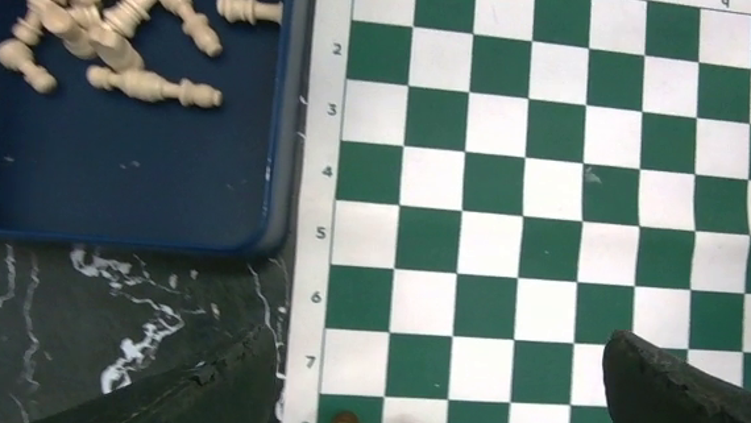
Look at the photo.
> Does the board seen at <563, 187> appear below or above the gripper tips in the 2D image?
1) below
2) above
2) above
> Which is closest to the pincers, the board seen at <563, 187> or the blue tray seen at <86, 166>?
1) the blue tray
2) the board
2) the board
